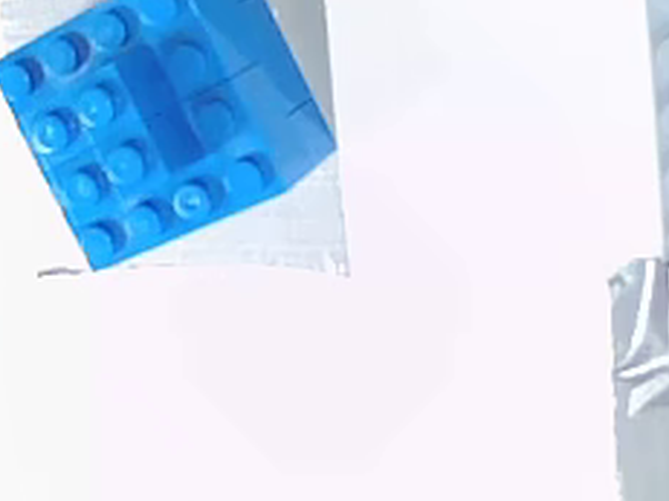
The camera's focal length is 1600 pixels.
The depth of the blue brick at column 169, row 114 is 19.7 cm.
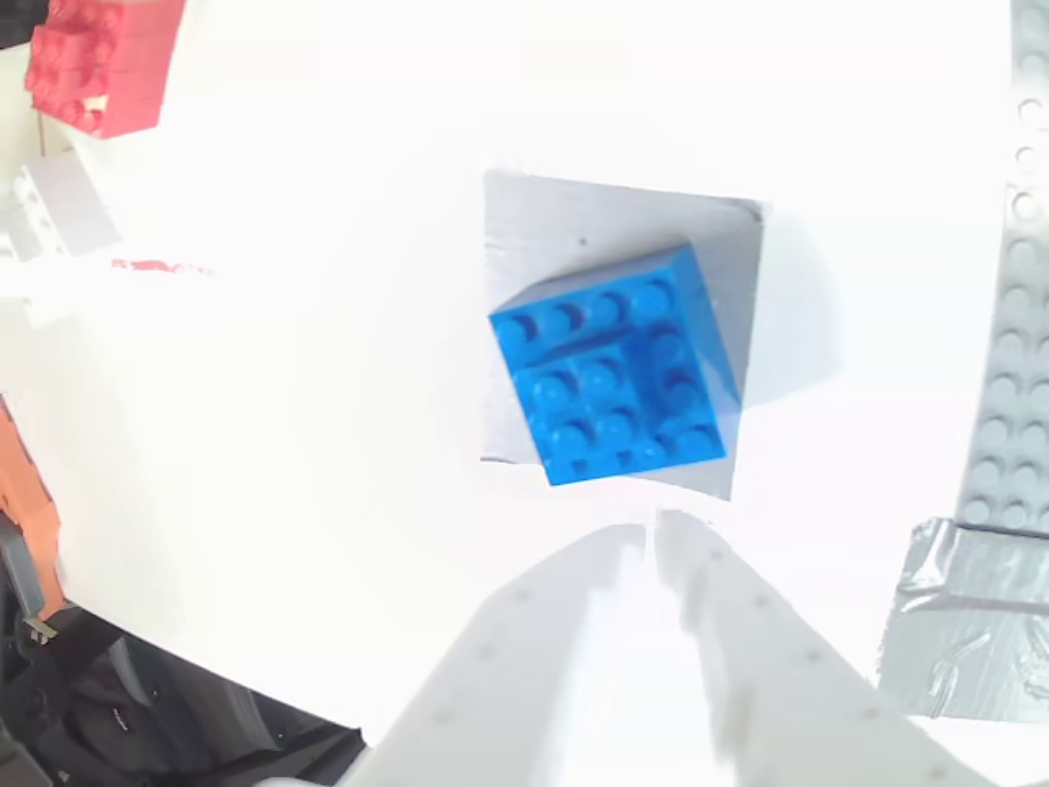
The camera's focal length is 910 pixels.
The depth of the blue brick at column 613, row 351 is 13.7 cm.
